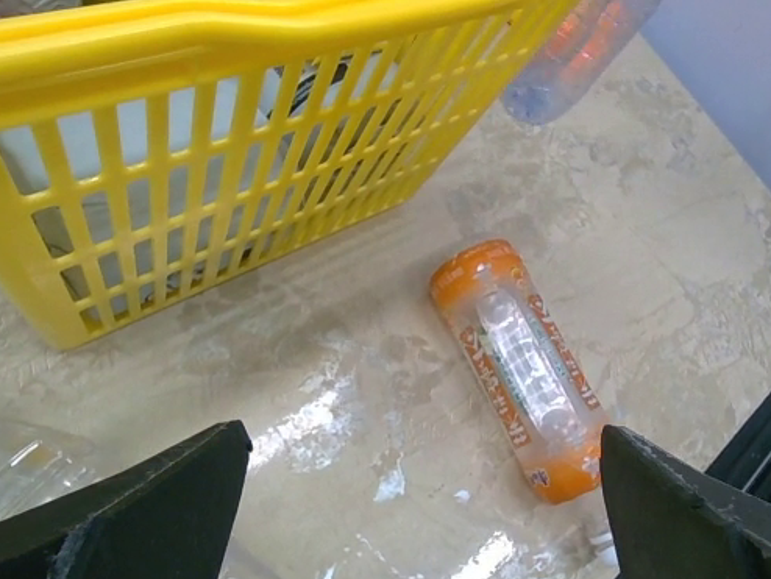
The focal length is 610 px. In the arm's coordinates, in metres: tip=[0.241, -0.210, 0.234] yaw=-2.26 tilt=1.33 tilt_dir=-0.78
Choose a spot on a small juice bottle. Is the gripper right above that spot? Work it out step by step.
Small juice bottle: at (543, 400)
Where the gripper would land: (288, 556)
Error right in the image ≈ 0.135 m
Error up in the image ≈ 0.091 m
Image right, in the arm's axes = (cos(yaw), sin(yaw)) = (cos(-2.26), sin(-2.26)) = (-0.636, -0.772)
Image up, in the arm's axes = (-sin(yaw), cos(yaw)) = (0.772, -0.636)
Move = error right · image right + error up · image up = 0.135 · (-0.636, -0.772) + 0.091 · (0.772, -0.636) = (-0.016, -0.162) m
Goal = tip + move = (0.241, -0.210) + (-0.016, -0.162) = (0.225, -0.372) m
Length of the move = √((-0.016)² + (-0.162)²) = 0.163 m
Lined up (within 0.02 m)? 0.163 ≥ 0.02, so no
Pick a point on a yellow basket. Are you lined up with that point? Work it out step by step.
Yellow basket: at (149, 147)
Where the gripper would land: (288, 556)
Error right in the image ≈ -0.084 m
Error up in the image ≈ 0.102 m
Image right, in the arm's axes = (cos(yaw), sin(yaw)) = (cos(-2.26), sin(-2.26)) = (-0.636, -0.772)
Image up, in the arm's axes = (-sin(yaw), cos(yaw)) = (0.772, -0.636)
Move = error right · image right + error up · image up = -0.084 · (-0.636, -0.772) + 0.102 · (0.772, -0.636) = (0.132, 0.000) m
Goal = tip + move = (0.241, -0.210) + (0.132, 0.000) = (0.373, -0.210) m
Length of the move = √(0.132² + 0.000²) = 0.132 m
Lined up (within 0.02 m)? 0.132 ≥ 0.02, so no
